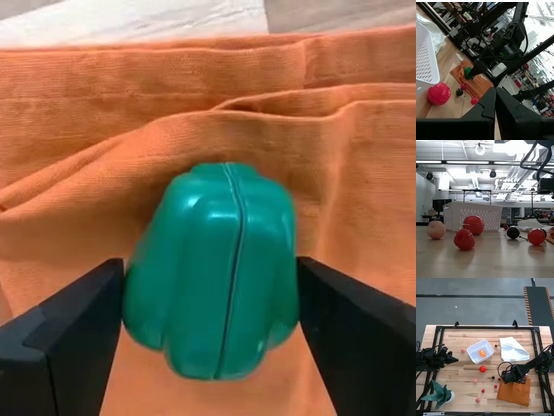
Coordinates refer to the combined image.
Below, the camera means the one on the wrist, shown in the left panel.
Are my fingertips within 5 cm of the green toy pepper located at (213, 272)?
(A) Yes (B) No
(A)
